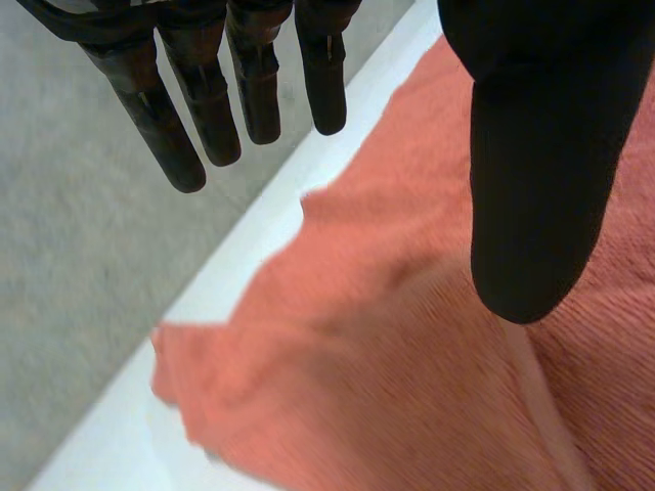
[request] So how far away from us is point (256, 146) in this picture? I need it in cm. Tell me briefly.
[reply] In camera coordinates, point (256, 146) has a depth of 68.4 centimeters.
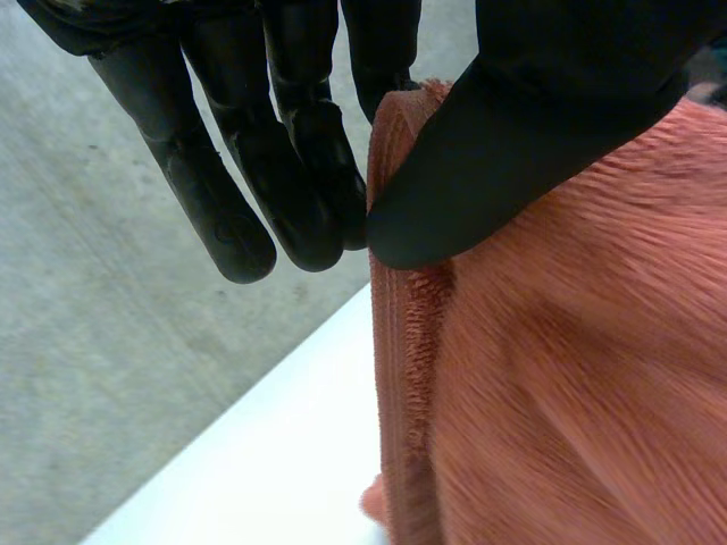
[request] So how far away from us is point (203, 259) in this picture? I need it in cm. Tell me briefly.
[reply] In camera coordinates, point (203, 259) has a depth of 69.6 centimeters.
